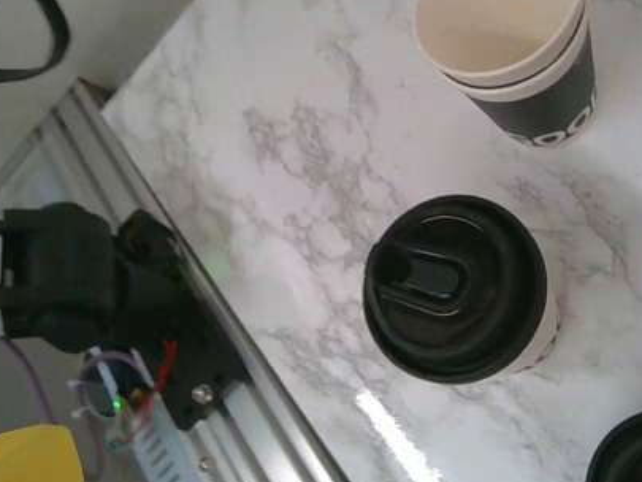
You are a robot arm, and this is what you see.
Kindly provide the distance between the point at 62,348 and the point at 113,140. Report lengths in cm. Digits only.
26.7

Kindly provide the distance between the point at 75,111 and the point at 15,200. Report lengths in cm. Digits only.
11.4

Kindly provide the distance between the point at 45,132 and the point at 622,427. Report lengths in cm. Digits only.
64.1

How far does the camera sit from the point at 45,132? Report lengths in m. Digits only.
0.705

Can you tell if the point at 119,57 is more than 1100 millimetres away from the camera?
No.

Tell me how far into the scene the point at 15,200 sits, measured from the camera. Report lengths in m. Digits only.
0.695

